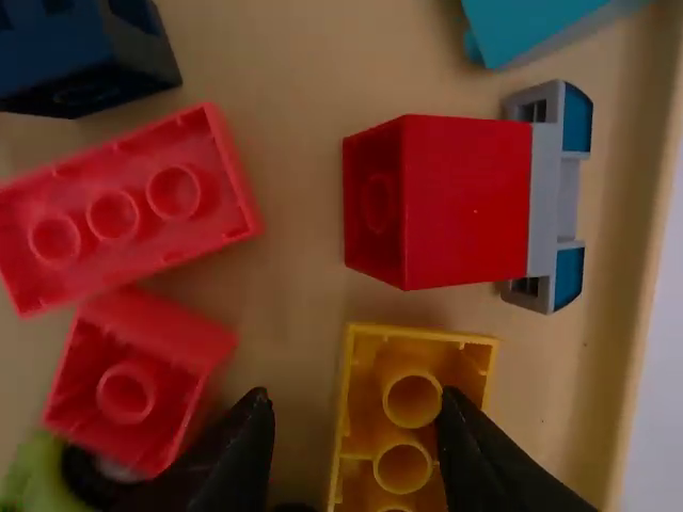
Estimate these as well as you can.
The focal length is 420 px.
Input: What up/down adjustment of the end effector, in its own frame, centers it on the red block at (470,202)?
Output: 0.047 metres up
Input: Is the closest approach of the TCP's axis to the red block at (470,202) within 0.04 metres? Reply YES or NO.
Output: NO
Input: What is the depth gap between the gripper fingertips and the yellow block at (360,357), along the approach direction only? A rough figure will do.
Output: 1 centimetre
